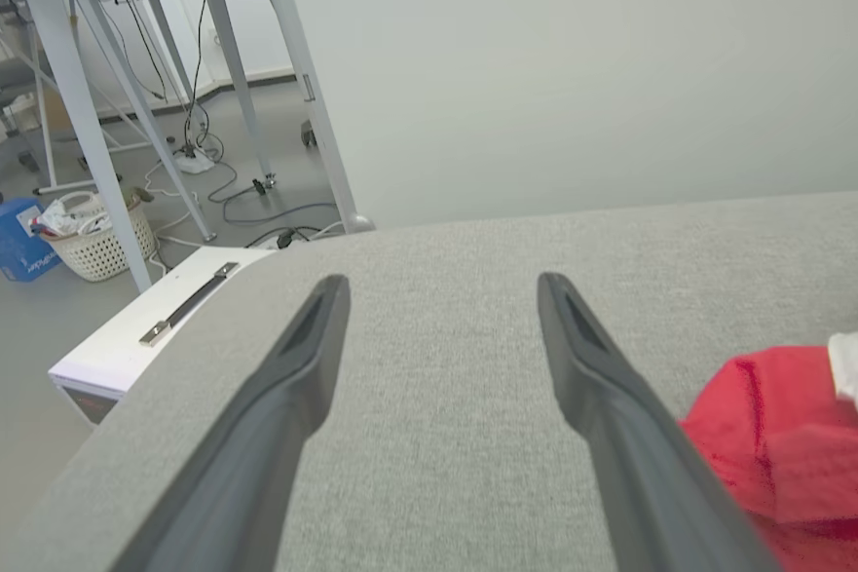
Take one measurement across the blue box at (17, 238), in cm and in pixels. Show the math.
Physical span ≈ 20.8 cm
Edge pixels: (0, 205), (37, 277)
Span in the image = √((37 − 0)² + (277 − 205)²) = 81 px
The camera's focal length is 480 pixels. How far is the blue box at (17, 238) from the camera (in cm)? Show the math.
Distance from the camera = focal length × physical span ÷ span in the image = 480 × 20.8 ÷ 81 = 123.3 cm
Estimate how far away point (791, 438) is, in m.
0.151
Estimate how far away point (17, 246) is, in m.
1.230
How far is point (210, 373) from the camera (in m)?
0.313
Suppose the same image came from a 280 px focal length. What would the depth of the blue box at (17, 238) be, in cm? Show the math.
Distance from the camera = focal length × physical span ÷ span in the image = 280 × 20.8 ÷ 81 = 71.9 cm
